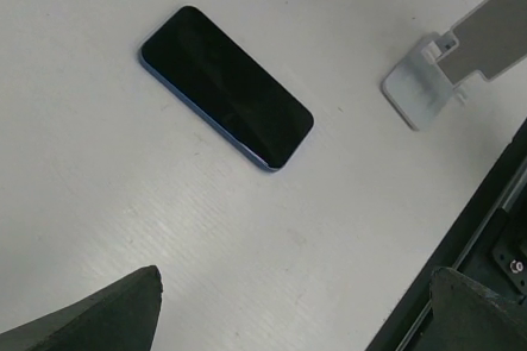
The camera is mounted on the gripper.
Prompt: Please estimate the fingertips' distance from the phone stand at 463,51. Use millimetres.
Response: ~374 mm

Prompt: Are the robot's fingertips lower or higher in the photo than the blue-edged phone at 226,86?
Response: lower

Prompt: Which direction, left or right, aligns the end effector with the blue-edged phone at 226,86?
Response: left

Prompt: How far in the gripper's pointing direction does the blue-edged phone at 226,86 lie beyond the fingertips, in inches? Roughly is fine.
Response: ~10 in

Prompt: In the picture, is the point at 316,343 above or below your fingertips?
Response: below

